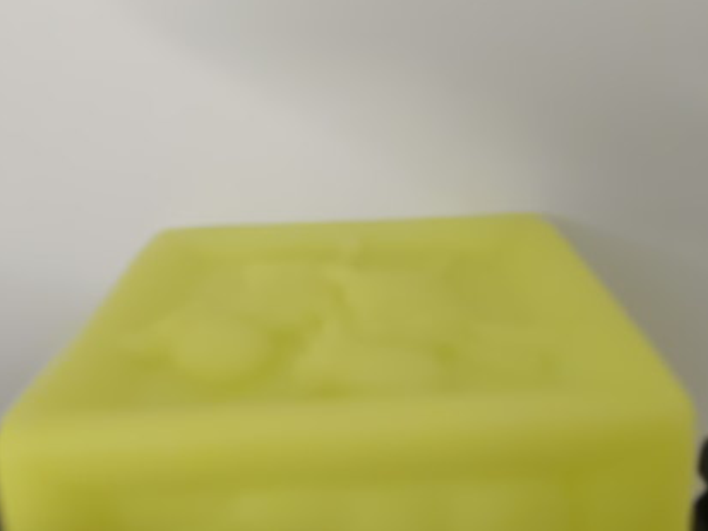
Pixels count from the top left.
**Estimate the camera's range to the spot at pixel (100,100).**
Along the camera's viewing axis, the spot at pixel (100,100) is 0.110 m out.

**Camera-to-spot at pixel (367,494) range?**
Along the camera's viewing axis, the spot at pixel (367,494) is 0.073 m out.

**Can you tell if the spot at pixel (112,93) is more than 0.05 m away from the camera?**
yep

